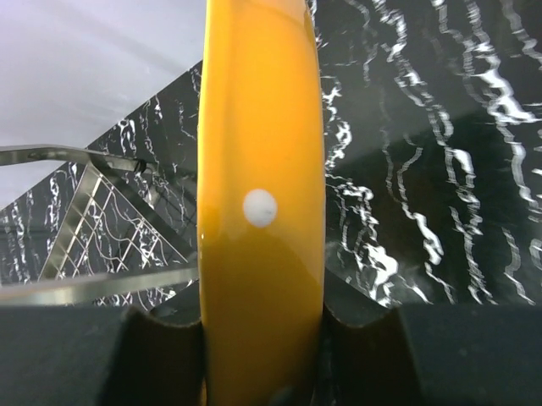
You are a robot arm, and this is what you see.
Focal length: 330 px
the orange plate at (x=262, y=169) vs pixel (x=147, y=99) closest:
The orange plate at (x=262, y=169).
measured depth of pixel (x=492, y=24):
31.5 centimeters.
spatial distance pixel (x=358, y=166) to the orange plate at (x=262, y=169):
31.7 centimeters.
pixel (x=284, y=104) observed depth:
7.4 centimeters.
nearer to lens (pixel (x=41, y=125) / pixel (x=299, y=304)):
Pixel (x=299, y=304).
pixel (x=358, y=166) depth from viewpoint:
37.2 centimeters.
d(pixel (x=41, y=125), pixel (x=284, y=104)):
59.3 centimeters.
